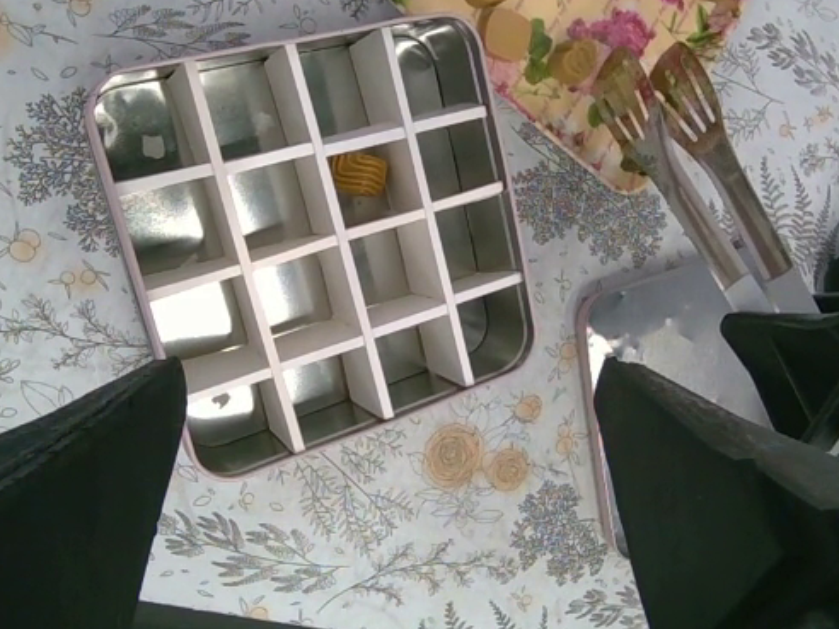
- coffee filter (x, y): not in view
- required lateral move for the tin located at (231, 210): left
